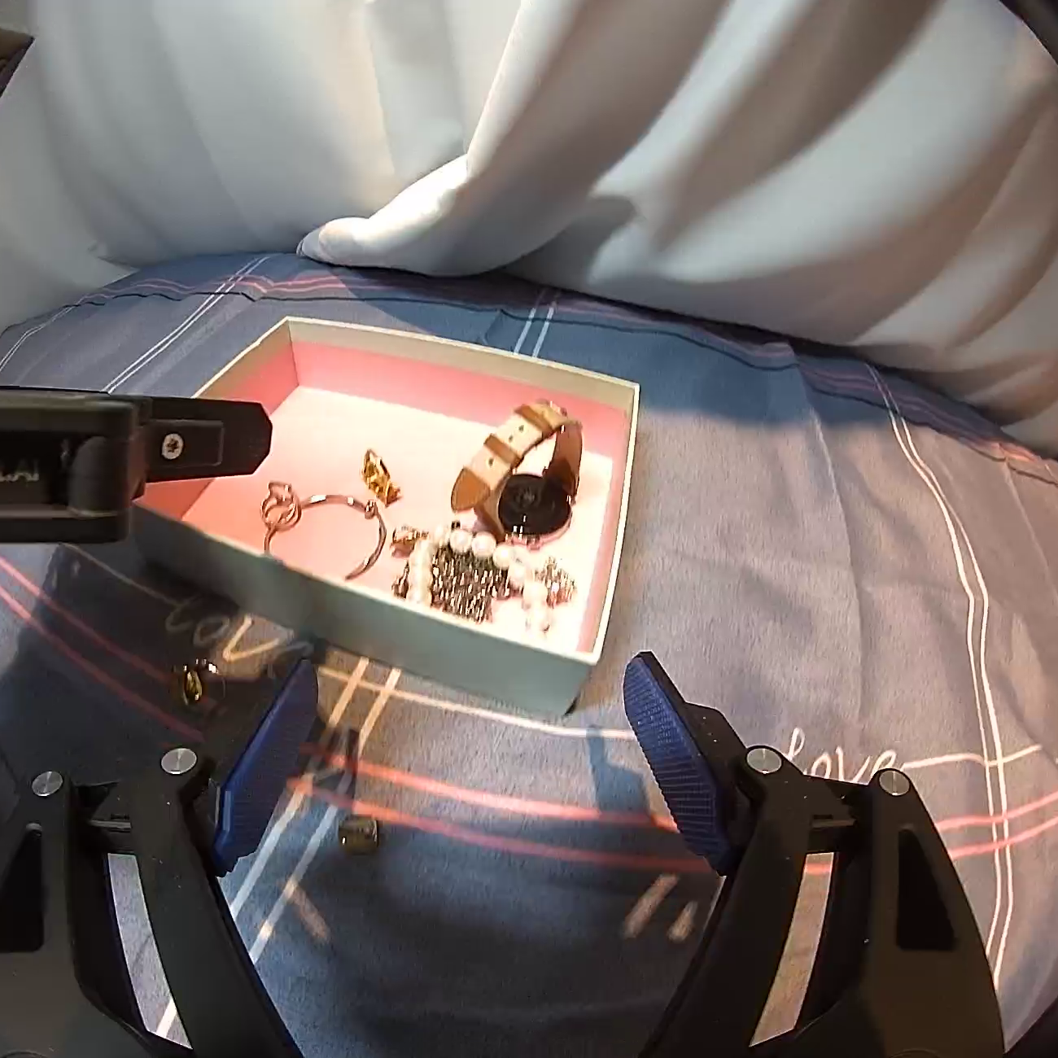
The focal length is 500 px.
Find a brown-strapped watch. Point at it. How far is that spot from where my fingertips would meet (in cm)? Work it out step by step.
Where the fingertips would meet: pixel (469, 664), depth ≈ 12.9 cm
Brown-strapped watch: pixel (530, 509), depth ≈ 22.7 cm
Ahead = object depth - fingertip depth = 22.7 - 12.9 = 9.8 cm
Right of the fingertips ≈ 2.8 cm
Down from the fingertips ≈ -4.4 cm
Total distance = sqrt(ahead^2 + right^2 + down^2) = sqrt(9.8^2 + 2.8^2 + (-4.4)^2) = 11.1 cm
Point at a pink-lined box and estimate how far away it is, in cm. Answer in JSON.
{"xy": [339, 391], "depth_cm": 29.0}
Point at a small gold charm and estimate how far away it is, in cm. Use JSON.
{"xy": [376, 475], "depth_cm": 24.0}
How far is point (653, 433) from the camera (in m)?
0.27
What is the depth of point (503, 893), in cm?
12.6
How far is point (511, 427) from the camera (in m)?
0.19
